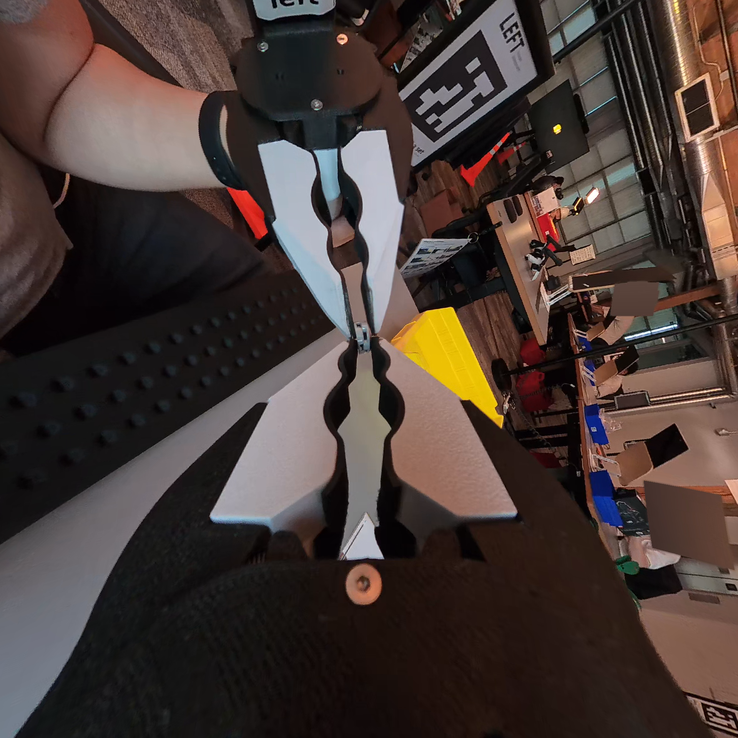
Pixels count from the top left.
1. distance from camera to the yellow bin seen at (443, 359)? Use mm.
686mm
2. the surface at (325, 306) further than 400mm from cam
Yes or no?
No
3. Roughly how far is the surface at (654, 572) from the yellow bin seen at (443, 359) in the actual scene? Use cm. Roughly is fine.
284cm
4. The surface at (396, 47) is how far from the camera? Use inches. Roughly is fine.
116in
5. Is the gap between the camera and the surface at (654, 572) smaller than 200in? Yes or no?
Yes
